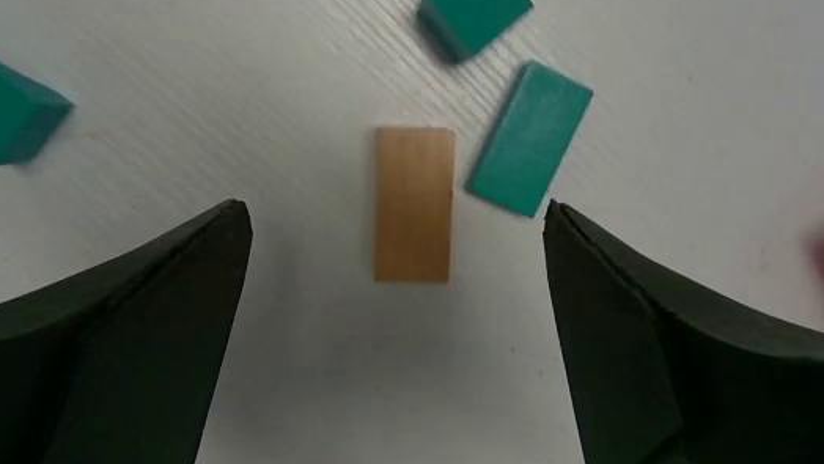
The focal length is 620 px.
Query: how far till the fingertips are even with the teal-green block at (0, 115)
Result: 43 mm.
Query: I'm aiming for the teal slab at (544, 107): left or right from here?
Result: Right.
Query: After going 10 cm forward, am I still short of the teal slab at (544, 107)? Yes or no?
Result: No.
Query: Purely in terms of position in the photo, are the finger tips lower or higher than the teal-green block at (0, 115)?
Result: Lower.
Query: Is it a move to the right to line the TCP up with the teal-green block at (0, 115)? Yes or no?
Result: No.
